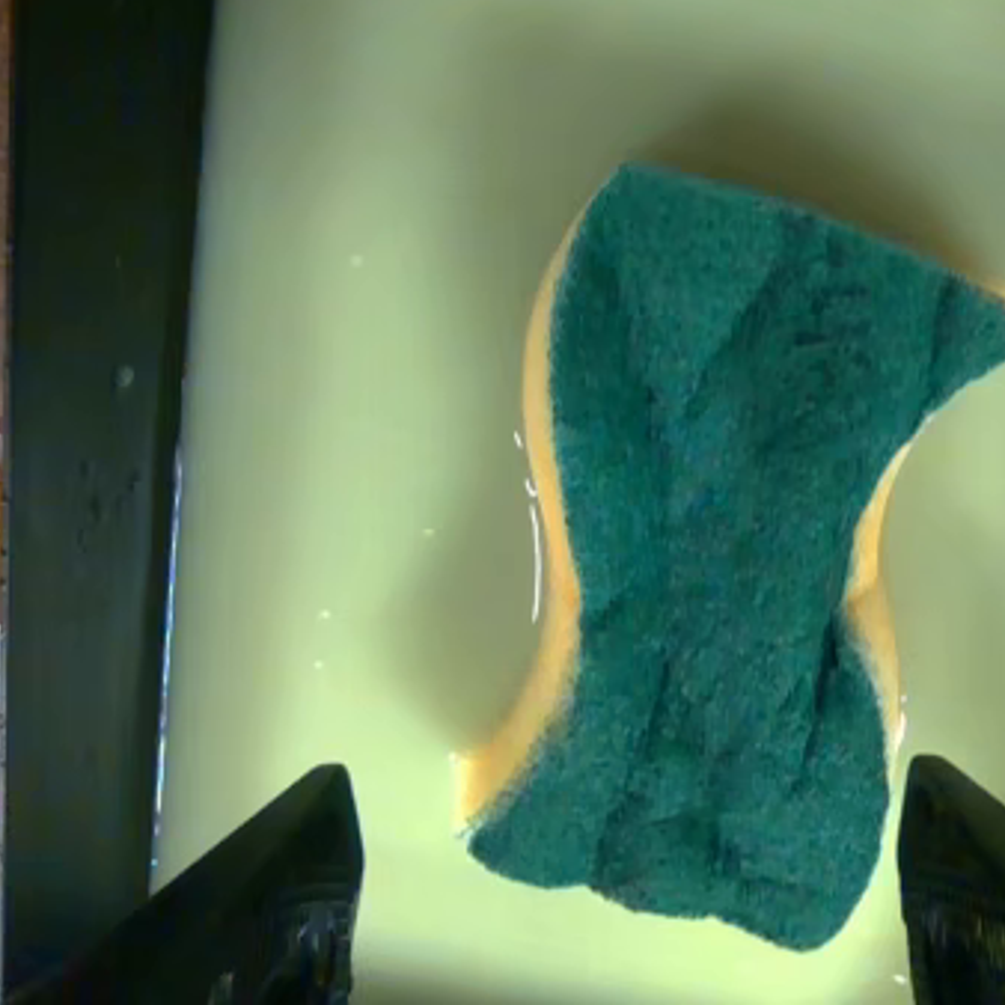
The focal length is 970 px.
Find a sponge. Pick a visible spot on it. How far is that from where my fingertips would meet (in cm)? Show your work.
Where the fingertips would meet: at (626, 813), depth ≈ 9.5 cm
Sponge: at (756, 346), depth ≈ 13.3 cm
Ahead = object depth - fingertip depth = 13.3 - 9.5 = 3.8 cm
Right of the fingertips ≈ 1.8 cm
Down from the fingertips ≈ -5.1 cm
Distance = sqrt(ahead^2 + right^2 + down^2) = sqrt(3.8^2 + 1.8^2 + (-5.1)^2) = 6.6 cm
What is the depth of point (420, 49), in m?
0.154
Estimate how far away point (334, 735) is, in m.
0.187
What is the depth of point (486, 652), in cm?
18.1
